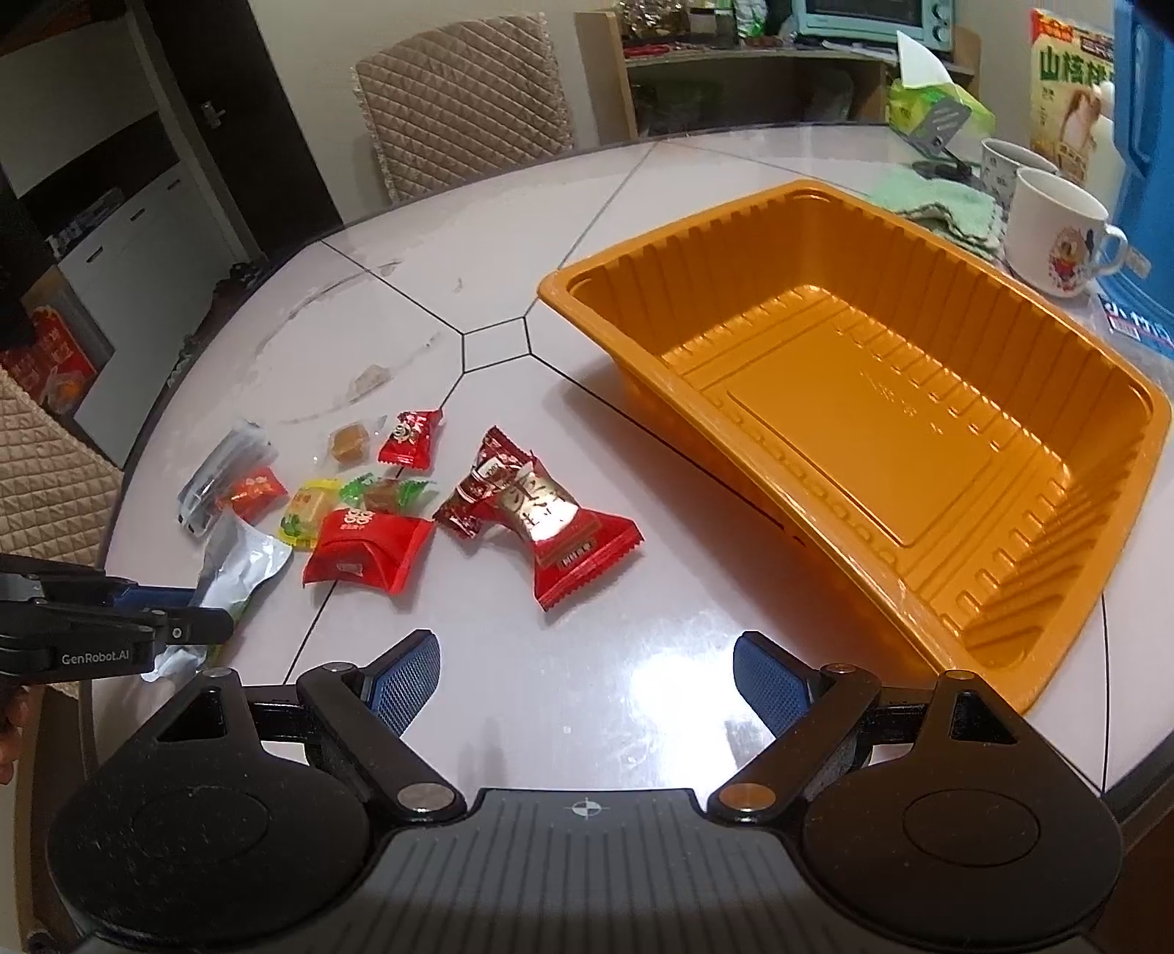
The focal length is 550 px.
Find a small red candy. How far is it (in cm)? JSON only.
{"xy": [409, 445], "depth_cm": 29.1}
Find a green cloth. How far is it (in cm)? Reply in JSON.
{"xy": [952, 210], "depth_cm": 33.0}
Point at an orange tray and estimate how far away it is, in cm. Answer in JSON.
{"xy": [882, 389], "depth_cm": 26.6}
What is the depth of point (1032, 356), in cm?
21.2
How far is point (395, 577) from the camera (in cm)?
24.3
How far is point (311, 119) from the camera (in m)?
1.018
